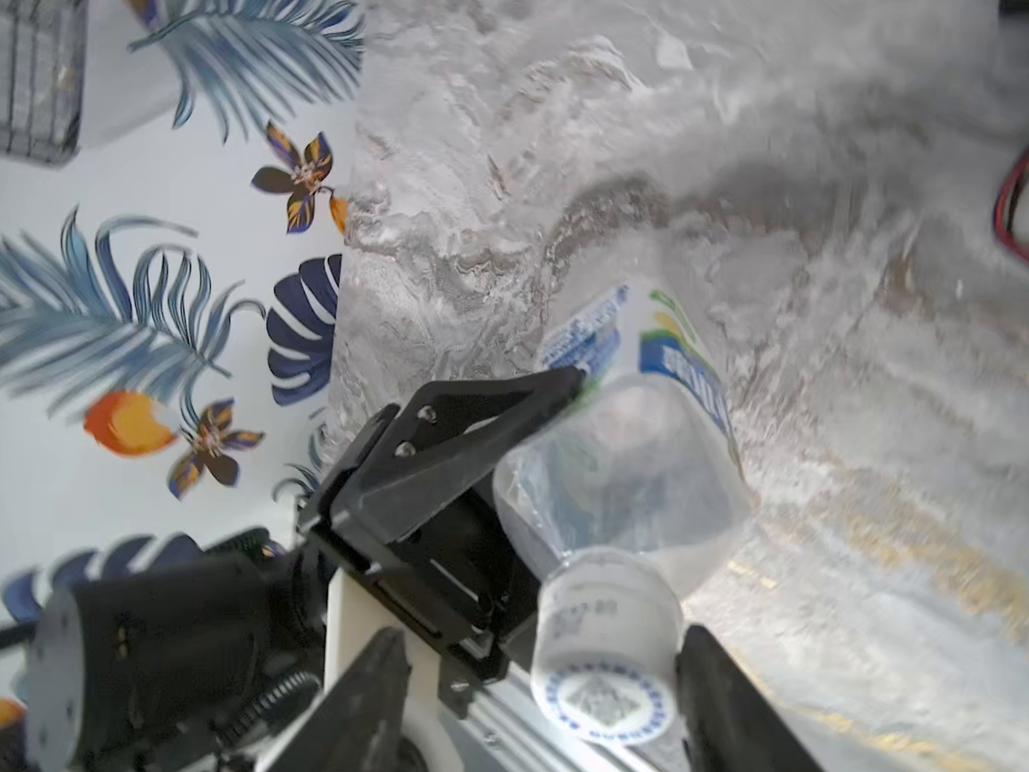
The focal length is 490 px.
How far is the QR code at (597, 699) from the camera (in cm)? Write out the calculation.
Real size ≈ 1.1 cm
Opposite edges: (579, 688), (625, 717)
Size in pixels = √((625 − 579)² + (717 − 688)²) = 54 px
Distance = focal length × real size ÷ size in pixels = 490 × 1.1 ÷ 54 = 10.0 cm
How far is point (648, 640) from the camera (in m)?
0.10
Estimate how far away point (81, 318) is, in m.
0.52
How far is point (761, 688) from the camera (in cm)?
30.8
